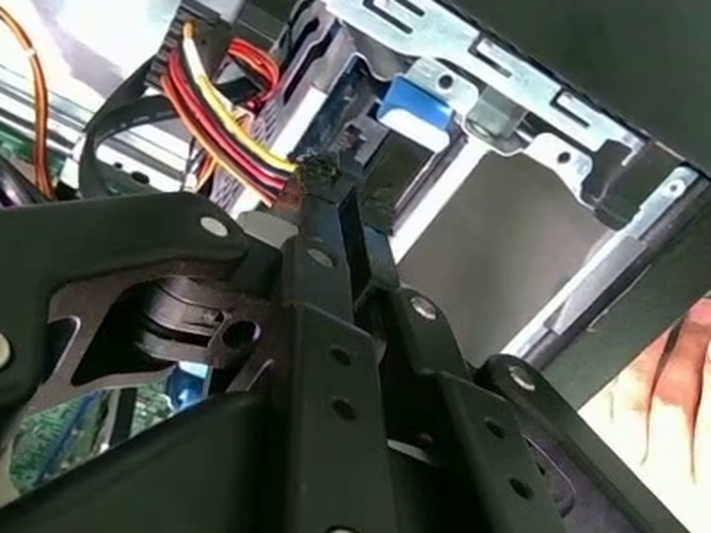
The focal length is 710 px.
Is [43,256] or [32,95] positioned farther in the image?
[32,95]

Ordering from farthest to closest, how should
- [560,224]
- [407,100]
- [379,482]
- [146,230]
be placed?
[560,224] → [407,100] → [146,230] → [379,482]

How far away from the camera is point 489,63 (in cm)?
14.8

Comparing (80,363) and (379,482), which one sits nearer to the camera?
(379,482)

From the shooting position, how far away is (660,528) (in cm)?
9.9

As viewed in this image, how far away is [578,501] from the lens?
10.7 cm

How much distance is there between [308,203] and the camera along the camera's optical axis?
137 mm

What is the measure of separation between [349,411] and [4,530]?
0.040 meters

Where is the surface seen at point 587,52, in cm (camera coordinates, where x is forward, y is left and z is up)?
(14.5, -4.6, 4.3)

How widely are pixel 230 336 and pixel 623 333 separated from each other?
0.371 ft

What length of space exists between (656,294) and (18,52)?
10.39 inches

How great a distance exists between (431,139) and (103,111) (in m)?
0.144

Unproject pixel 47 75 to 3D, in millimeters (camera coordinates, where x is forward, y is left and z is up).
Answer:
(300, 137, 85)

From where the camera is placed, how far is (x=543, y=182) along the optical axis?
0.244 m

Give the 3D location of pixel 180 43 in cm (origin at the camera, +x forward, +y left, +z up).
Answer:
(16.1, 4.1, 5.2)

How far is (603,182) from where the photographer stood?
0.560 feet

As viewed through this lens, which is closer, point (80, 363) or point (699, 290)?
point (80, 363)

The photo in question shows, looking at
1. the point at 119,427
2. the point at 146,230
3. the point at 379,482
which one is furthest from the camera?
the point at 119,427

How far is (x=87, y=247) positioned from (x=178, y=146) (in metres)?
0.244

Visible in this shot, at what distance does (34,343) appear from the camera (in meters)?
0.071

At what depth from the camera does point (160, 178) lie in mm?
326

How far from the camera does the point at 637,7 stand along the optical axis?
142 mm
